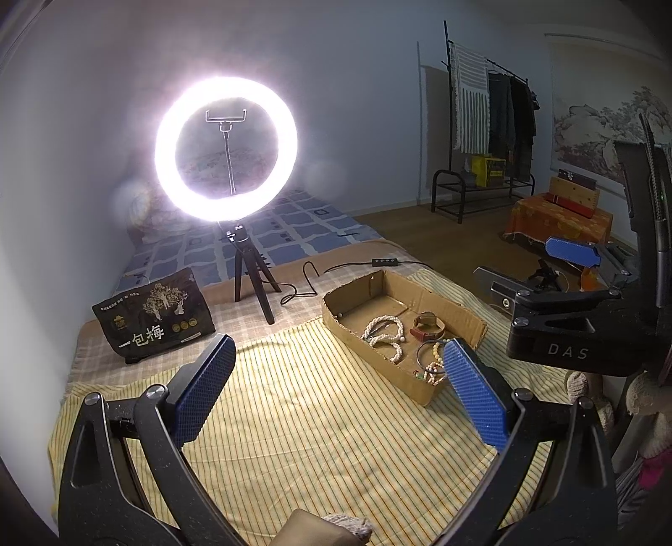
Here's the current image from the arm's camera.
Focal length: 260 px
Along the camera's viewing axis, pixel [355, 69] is 1.52 metres out.
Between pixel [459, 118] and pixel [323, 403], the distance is 2.07 metres.
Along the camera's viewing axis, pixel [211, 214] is 0.42 metres out.
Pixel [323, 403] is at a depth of 0.34 metres.
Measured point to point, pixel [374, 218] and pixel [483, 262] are 0.95 metres apart.
